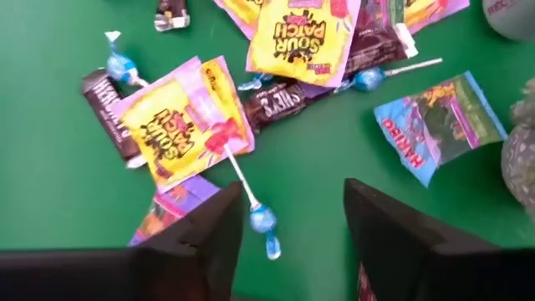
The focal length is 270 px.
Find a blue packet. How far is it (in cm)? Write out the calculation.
Position in the image: (435, 125)
Endpoints: (395, 150), (485, 96)
Span in the image = √((485 - 395)² + (150 - 96)²) = 105 px
Physical span ≈ 7.7 cm
Depth = focal length · physical span / span in the image = 270 · 7.7 / 105 = 19.8 cm
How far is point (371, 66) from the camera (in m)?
0.21
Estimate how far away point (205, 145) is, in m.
0.21
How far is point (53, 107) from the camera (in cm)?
23.1
